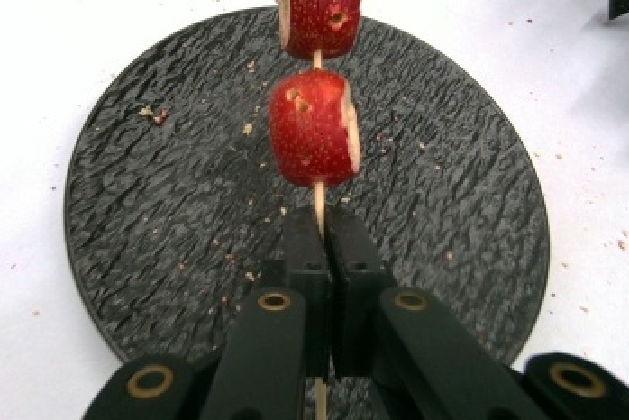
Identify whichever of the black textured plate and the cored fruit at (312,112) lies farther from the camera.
black textured plate
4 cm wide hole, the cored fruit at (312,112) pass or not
Yes.
